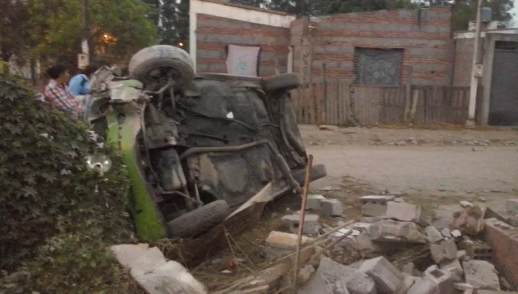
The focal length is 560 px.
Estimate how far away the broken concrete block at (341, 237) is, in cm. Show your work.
Edges: (330, 244), (353, 230)
Actual size ≈ 24.1 cm
Size in pixels = √((353 - 330)² + (244 - 230)²) = 27 px
Depth = focal length · actual size / size in pixels = 560 · 24.1 / 27 = 499.9 cm
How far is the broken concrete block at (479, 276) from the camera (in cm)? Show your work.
Edges: (464, 275), (498, 275)
Actual size ≈ 27.8 cm
Size in pixels = 498 - 464 = 34 px
Depth = focal length · actual size / size in pixels = 560 · 27.8 / 34 = 457.9 cm
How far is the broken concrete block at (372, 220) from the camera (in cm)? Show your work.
Edges: (360, 219), (385, 218)
Actual size ≈ 25.3 cm
Size in pixels = √((385 - 360)² + (219 - 218)²) = 25 px
Depth = focal length · actual size / size in pixels = 560 · 25.3 / 25 = 566.7 cm
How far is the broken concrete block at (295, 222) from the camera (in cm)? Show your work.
Edges: (281, 220), (319, 221)
Actual size ≈ 36.0 cm
Size in pixels = √((319 - 281)² + (221 - 220)²) = 38 px
Depth = focal length · actual size / size in pixels = 560 · 36.0 / 38 = 530.5 cm
